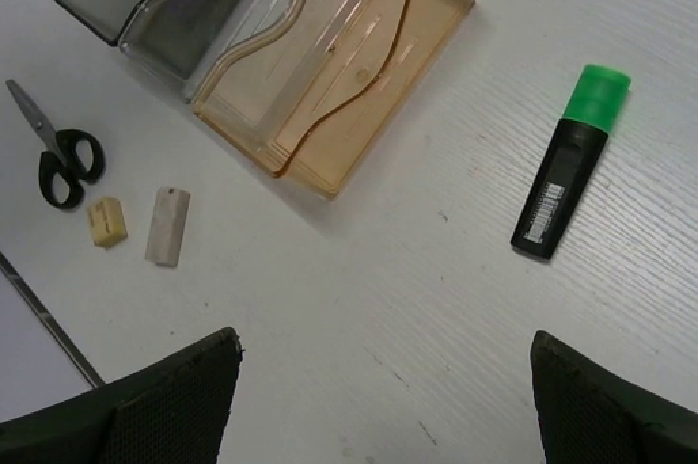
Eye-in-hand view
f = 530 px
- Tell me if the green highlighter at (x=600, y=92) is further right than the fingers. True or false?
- true
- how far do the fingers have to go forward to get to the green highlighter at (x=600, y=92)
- 0.169 metres
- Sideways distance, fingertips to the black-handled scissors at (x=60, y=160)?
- left by 0.275 metres
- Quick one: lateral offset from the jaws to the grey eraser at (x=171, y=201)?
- left by 0.161 metres
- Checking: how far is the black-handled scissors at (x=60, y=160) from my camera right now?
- 0.426 metres
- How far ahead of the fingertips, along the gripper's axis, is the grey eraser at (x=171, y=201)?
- 0.199 metres
